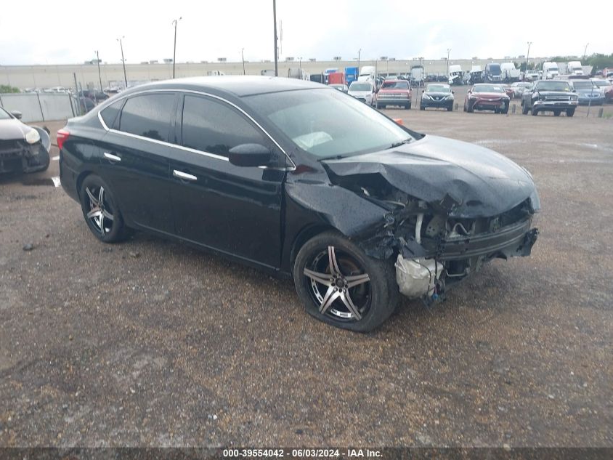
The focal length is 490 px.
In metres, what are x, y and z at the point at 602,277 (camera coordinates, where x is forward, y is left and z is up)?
(4.37, -2.62, -0.42)

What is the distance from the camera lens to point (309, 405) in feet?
9.23

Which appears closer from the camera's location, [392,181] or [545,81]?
[392,181]

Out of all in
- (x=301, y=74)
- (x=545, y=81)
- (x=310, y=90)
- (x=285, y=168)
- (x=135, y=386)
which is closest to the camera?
(x=135, y=386)

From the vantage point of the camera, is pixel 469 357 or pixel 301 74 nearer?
pixel 469 357

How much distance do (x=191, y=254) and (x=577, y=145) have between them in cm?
1124

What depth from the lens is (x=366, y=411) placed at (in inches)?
109

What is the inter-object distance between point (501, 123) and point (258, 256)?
56.8ft

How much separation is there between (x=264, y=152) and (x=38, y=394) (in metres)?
2.09

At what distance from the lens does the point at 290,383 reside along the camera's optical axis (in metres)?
3.00

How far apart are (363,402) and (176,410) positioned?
106 centimetres

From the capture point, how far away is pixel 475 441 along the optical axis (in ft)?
8.27

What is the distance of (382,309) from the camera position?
10.9 feet

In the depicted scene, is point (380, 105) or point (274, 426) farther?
point (380, 105)

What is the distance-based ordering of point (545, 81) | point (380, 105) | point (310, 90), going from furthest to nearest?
1. point (380, 105)
2. point (545, 81)
3. point (310, 90)

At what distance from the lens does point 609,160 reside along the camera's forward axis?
33.7 feet

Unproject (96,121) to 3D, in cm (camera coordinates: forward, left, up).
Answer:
(511, 218, 112)

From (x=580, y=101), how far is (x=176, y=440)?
31.9 m

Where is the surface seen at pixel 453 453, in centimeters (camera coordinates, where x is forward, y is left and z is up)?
(245, -73, -111)

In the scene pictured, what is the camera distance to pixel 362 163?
136 inches

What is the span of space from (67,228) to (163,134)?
7.71 feet

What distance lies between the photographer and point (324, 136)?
394cm

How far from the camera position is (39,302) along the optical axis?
4.05m
